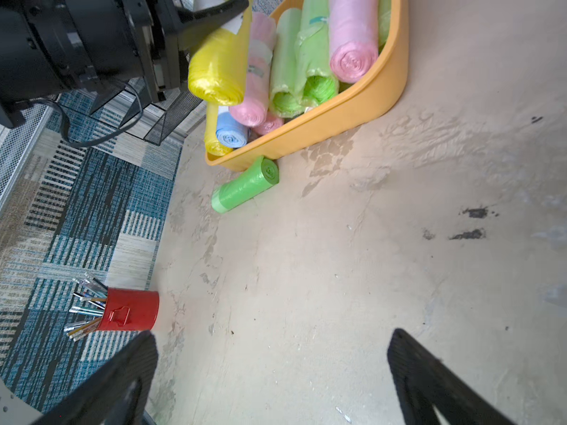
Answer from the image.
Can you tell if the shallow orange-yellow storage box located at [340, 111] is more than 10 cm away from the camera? Yes.
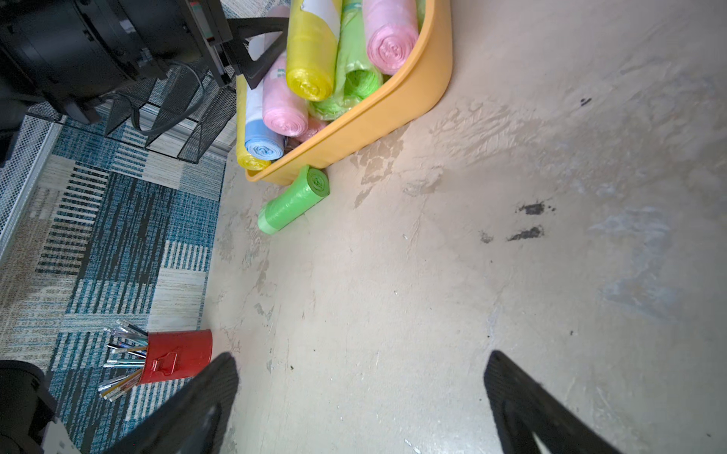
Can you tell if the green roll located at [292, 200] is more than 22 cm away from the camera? Yes.
